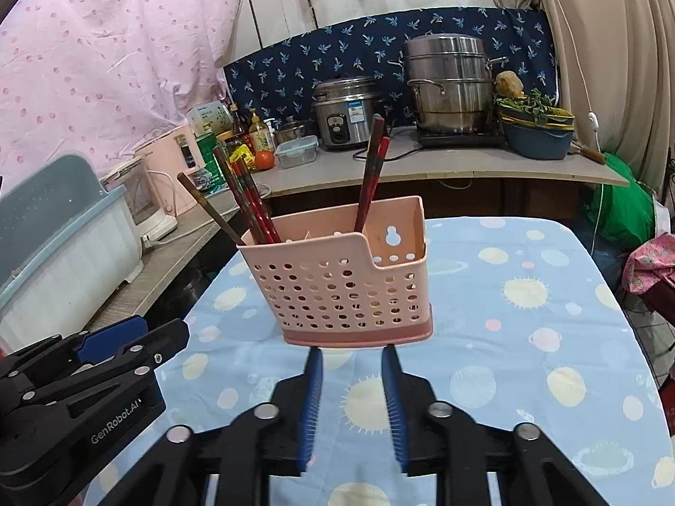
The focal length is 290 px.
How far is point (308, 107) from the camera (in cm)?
114.4
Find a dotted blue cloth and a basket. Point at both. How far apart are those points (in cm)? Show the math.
Dotted blue cloth: at (532, 337), depth: about 28.2 cm
Basket: at (335, 286), depth: about 29.0 cm
Offset in the image plane: about 22.7 cm
Depth offset = 29.0 - 28.2 = 0.8 cm
Straight-line distance = sqrt(offset in the image plane^2 + depth offset^2) = sqrt(22.7^2 + 0.8^2) = 22.7 cm
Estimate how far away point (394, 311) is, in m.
0.30
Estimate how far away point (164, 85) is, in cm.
75.4
